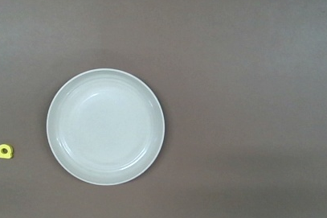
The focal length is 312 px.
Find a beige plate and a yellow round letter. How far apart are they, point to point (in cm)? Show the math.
Beige plate: pixel (105, 127), depth ≈ 54.2 cm
Yellow round letter: pixel (5, 151), depth ≈ 55.2 cm
Gap in the image plane ≈ 18.5 cm
Depth gap = 55.2 - 54.2 = 1.0 cm
Distance = √(gap in the image plane² + depth gap²) = √(18.5² + 1.0²) = 18.5 cm
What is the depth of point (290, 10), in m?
0.521
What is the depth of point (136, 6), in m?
0.522
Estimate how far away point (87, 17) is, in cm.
52.4
